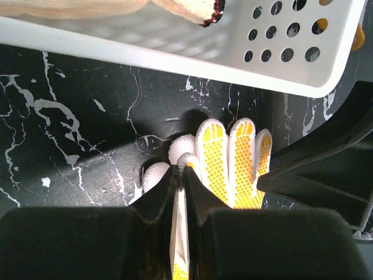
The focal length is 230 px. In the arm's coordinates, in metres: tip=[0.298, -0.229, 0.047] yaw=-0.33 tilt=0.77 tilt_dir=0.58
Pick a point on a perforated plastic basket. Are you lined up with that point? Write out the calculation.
Perforated plastic basket: at (291, 76)
Where the gripper would land if lowered vertically: (158, 154)
Gap right in the image ≈ 0.060 m
Gap up in the image ≈ 0.060 m
Image right, in the arm's axes = (cos(yaw), sin(yaw)) = (cos(-0.33), sin(-0.33)) = (0.946, -0.324)
Image up, in the arm's axes = (-sin(yaw), cos(yaw)) = (0.324, 0.946)
Move = gap right × image right + gap up × image up = 0.060 × (0.946, -0.324) + 0.060 × (0.324, 0.946) = (0.076, 0.037) m
Target = tip + move = (0.298, -0.229) + (0.076, 0.037) = (0.374, -0.192) m
Length of the move = √(0.076² + 0.037²) = 0.085 m
Lined up (within 0.02 m)? 0.085 ≥ 0.02, so no
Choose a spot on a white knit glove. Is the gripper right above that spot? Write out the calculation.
White knit glove: at (233, 154)
Where the gripper would land if lowered vertically: (158, 154)
Gap right in the image ≈ 0.065 m
Gap up in the image ≈ -0.006 m
Image right, in the arm's axes = (cos(yaw), sin(yaw)) = (cos(-0.33), sin(-0.33)) = (0.946, -0.324)
Image up, in the arm's axes = (-sin(yaw), cos(yaw)) = (0.324, 0.946)
Move = gap right × image right + gap up × image up = 0.065 × (0.946, -0.324) + (-0.006) × (0.324, 0.946) = (0.060, -0.027) m
Target = tip + move = (0.298, -0.229) + (0.060, -0.027) = (0.358, -0.256) m
Length of the move = √(0.060² + (-0.027)²) = 0.066 m
Lined up (within 0.02 m)? 0.066 ≥ 0.02, so no
